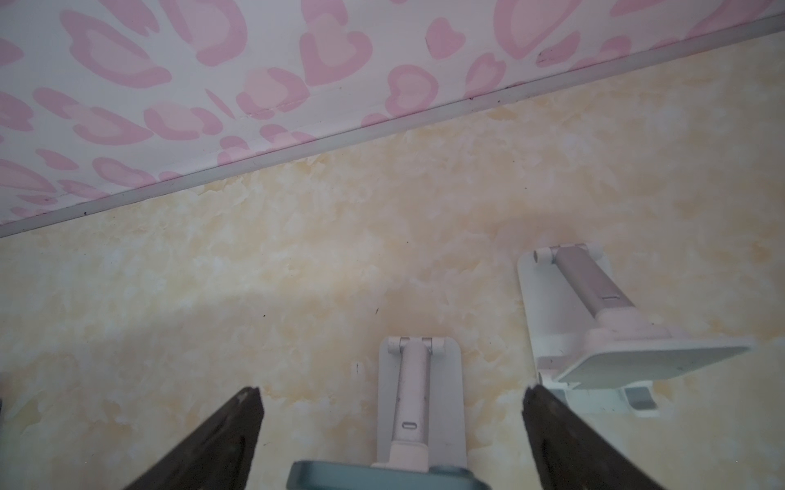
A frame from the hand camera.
By how much should the gripper move forward to bring its tips level with the white stand at x=601, y=353? Tell me briefly.
It's 24 millimetres.
Say whether the arm needs to shift left or right to align with the white stand at x=601, y=353. Tell me briefly.
Right for the white stand at x=601, y=353.
